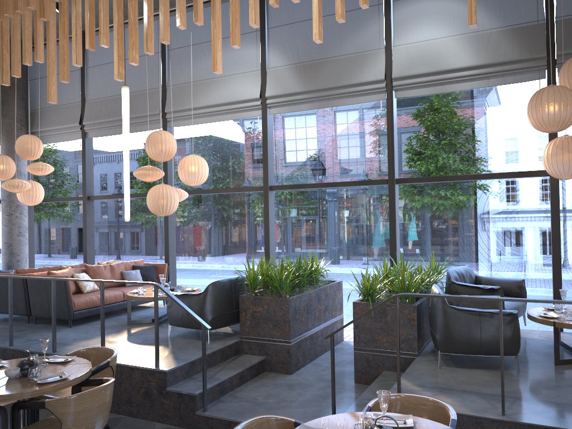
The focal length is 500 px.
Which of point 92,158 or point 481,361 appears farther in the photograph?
point 92,158

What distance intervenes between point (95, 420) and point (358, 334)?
282 centimetres

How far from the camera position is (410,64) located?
23.0 feet

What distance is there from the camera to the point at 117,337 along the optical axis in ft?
21.0

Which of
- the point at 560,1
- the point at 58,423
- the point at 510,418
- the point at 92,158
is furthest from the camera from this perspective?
the point at 92,158

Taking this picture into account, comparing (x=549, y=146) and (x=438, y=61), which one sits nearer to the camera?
(x=549, y=146)

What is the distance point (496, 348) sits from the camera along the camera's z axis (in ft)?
15.0

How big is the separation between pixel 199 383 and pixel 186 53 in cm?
601

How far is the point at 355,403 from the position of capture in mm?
4389

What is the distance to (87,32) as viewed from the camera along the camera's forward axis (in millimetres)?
6005

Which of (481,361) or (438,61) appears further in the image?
(438,61)

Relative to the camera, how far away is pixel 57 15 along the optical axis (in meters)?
9.21

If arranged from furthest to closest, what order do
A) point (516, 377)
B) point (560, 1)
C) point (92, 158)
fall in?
point (92, 158)
point (560, 1)
point (516, 377)

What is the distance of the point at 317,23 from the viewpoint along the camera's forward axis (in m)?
4.67

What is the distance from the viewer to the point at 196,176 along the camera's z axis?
739 centimetres

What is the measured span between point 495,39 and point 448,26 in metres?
0.65

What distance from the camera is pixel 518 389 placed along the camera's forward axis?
163 inches

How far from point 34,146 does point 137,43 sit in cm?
438

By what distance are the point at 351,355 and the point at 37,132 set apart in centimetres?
815

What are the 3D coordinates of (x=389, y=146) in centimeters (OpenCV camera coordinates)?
(149, -98, 716)

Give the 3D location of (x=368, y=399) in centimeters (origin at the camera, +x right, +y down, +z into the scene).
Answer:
(75, 167, 448)

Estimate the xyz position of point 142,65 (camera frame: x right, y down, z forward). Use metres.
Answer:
(-2.68, -2.80, 9.27)

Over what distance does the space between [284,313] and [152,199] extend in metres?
2.67
